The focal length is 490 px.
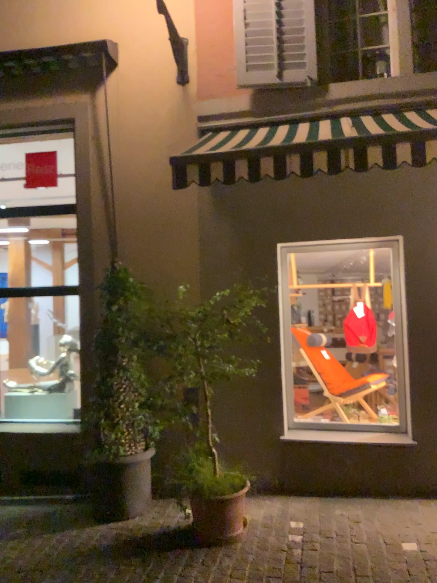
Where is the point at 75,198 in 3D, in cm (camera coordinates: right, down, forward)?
(-142, -87, 489)

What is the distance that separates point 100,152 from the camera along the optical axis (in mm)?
4824

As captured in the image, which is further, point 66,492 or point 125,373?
point 66,492

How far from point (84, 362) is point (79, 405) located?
43 cm

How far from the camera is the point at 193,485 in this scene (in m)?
3.50

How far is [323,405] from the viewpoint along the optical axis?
15.7 feet

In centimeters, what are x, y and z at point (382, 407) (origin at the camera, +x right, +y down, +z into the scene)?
(151, 112, 448)

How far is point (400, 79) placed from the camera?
4.45m

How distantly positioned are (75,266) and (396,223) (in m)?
3.11

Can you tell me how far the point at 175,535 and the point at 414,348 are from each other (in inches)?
97.4

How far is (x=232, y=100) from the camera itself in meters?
4.59

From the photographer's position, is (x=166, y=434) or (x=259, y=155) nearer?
(x=259, y=155)

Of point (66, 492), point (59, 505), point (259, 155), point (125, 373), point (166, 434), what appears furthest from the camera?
point (66, 492)

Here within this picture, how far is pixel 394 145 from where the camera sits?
10.0 feet

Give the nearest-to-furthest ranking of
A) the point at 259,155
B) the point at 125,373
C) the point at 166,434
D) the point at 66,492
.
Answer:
the point at 259,155
the point at 166,434
the point at 125,373
the point at 66,492

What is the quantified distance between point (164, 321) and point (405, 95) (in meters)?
2.85

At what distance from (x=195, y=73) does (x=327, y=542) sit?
4158 millimetres

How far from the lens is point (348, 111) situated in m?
4.16

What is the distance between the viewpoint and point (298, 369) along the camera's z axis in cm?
475

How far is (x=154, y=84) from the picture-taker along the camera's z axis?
4691 mm

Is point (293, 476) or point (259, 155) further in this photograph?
point (293, 476)

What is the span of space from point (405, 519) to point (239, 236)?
8.73 ft

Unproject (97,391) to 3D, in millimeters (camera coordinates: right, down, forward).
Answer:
(-1052, 937, 4309)
